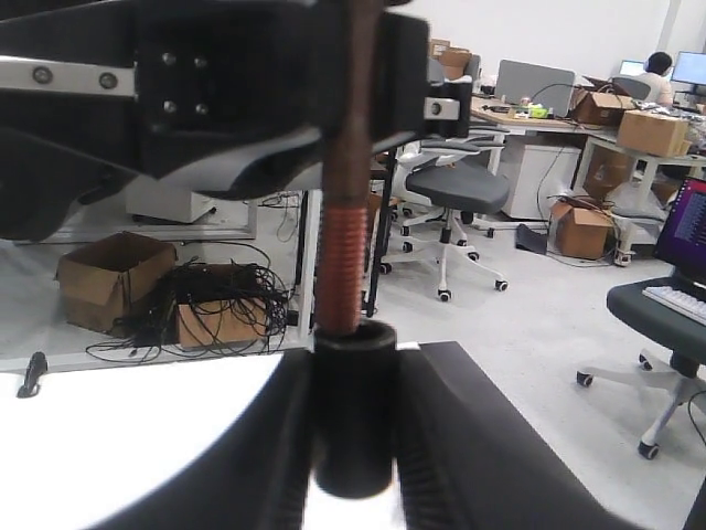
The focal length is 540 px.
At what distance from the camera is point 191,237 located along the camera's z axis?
9.756 ft

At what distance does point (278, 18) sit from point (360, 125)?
0.081ft

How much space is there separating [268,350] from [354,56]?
2002mm

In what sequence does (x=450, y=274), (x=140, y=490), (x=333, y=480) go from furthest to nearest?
1. (x=450, y=274)
2. (x=140, y=490)
3. (x=333, y=480)

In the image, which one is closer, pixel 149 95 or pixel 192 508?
pixel 192 508

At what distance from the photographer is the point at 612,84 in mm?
3615

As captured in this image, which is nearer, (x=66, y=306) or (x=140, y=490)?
(x=140, y=490)

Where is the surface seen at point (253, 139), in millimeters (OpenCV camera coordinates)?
(-21, -21, 112)

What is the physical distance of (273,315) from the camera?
209.3 cm

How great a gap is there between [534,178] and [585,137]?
15.80 inches

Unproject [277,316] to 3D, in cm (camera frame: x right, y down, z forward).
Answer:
(-30.1, 29.7, 211.4)

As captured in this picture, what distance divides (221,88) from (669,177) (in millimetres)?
3849

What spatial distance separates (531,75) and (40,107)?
4015mm

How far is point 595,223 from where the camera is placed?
126.38 inches

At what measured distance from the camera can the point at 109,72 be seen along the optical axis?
0.461 ft

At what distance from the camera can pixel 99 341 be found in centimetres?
200.4

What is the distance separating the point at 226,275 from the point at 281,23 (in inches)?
82.53

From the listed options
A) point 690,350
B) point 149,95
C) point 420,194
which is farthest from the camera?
point 420,194

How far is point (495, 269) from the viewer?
9.975 ft

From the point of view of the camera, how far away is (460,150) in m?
2.57

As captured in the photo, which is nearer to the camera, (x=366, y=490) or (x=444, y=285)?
(x=366, y=490)

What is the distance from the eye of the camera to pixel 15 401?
63.3 centimetres

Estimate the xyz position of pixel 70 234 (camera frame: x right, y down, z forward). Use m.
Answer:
(-1.478, -0.031, 2.825)
